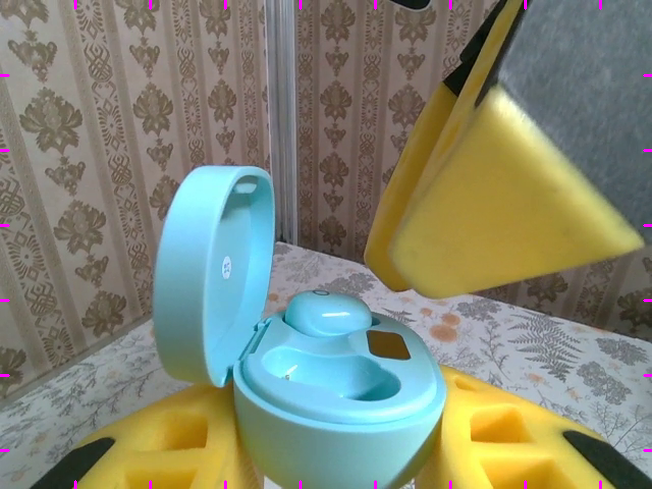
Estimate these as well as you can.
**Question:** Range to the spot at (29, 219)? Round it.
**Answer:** Roughly 0.47m.

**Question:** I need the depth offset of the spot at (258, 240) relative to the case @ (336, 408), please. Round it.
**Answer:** Roughly 0.05m.

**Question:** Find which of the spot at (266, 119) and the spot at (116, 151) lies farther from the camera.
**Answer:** The spot at (266, 119).

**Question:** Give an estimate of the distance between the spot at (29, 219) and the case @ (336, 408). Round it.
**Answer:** Roughly 0.55m.

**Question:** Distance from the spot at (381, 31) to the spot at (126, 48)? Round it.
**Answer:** Roughly 0.40m.

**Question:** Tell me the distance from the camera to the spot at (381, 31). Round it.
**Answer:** Roughly 0.67m.

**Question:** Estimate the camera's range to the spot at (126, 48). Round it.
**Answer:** Roughly 0.52m.

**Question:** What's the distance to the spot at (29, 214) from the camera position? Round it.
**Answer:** Roughly 0.46m.

